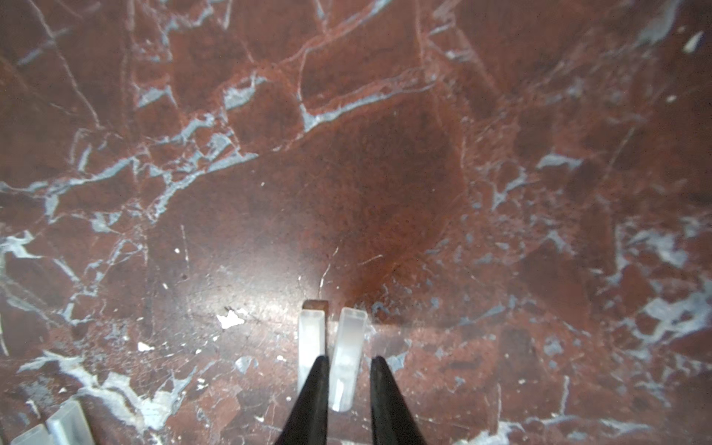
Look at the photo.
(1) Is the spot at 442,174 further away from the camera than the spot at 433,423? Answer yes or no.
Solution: No.
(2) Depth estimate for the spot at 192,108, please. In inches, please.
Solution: Approx. 3.8 inches.
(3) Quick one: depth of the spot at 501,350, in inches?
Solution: Approx. 4.4 inches.
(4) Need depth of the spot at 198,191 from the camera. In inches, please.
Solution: Approx. 4.1 inches.
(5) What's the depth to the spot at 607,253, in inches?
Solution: Approx. 3.8 inches.
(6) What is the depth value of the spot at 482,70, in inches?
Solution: Approx. 3.4 inches.
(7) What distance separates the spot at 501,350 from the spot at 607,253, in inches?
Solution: Approx. 2.2 inches.
